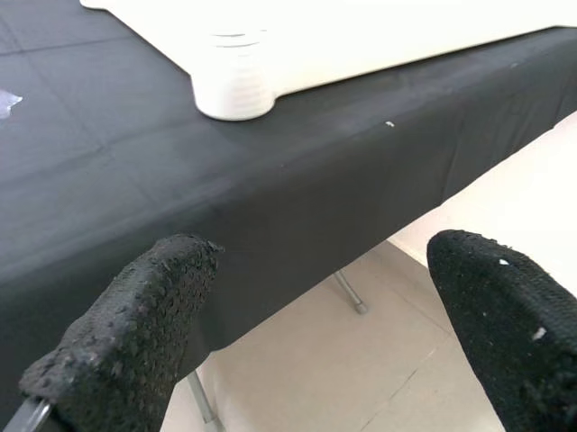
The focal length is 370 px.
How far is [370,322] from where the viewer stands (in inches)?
35.93

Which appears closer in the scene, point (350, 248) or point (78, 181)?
point (78, 181)

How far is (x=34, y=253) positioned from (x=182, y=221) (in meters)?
0.056

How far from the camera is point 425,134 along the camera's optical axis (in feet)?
0.835

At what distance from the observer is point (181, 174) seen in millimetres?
181

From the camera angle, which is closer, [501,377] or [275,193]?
[501,377]

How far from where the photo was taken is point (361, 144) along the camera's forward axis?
0.218m

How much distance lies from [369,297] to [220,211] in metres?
0.859

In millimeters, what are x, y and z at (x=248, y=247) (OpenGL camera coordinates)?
(-22, -17, -191)

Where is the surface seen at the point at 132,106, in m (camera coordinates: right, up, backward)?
(-0.097, 0.066, -0.223)

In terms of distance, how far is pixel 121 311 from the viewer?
61 millimetres

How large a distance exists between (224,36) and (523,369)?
0.198 meters

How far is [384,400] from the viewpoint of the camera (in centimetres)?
79.4

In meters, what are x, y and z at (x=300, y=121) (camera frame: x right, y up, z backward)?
(0.006, 0.058, -0.225)

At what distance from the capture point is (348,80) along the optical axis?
0.278 metres

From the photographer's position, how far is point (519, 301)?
65mm

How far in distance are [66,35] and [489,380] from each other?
36.9cm

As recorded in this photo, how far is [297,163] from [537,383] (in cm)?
15.2

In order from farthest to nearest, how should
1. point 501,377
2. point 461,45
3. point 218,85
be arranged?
point 461,45, point 218,85, point 501,377

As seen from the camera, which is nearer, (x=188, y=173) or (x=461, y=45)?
(x=188, y=173)

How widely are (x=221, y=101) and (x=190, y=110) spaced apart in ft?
0.081

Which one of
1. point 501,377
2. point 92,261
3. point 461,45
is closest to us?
point 501,377

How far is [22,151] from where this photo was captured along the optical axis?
18.2 centimetres
